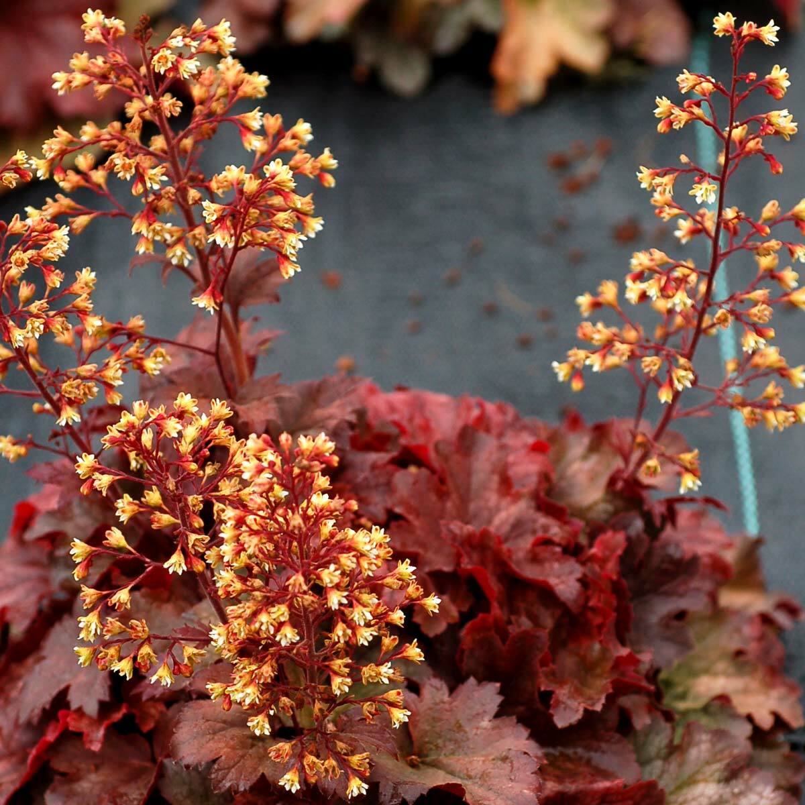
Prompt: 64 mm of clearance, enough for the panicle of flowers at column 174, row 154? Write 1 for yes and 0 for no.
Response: 0

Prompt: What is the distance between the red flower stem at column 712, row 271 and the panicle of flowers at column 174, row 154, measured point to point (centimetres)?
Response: Roughly 17.9 cm in a straight line.

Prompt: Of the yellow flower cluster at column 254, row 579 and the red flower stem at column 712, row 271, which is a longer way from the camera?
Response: The red flower stem is farther.

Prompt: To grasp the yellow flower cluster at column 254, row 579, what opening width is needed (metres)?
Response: Best guess: 0.083 m.

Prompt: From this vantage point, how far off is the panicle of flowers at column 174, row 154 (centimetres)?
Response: I'd estimate 49.1 cm.

